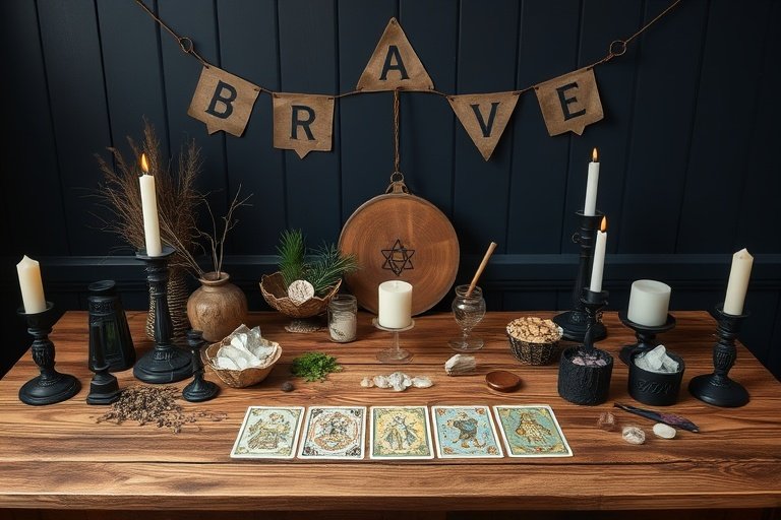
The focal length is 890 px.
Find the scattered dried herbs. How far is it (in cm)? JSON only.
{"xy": [155, 408], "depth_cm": 102.7}
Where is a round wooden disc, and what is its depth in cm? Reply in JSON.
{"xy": [401, 249], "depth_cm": 126.3}
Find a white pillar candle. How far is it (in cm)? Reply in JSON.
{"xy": [149, 211], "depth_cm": 102.9}
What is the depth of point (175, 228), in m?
1.178
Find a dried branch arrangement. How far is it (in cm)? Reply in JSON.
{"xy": [169, 203], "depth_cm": 117.1}
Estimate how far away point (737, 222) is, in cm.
129.7
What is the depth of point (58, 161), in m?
1.252
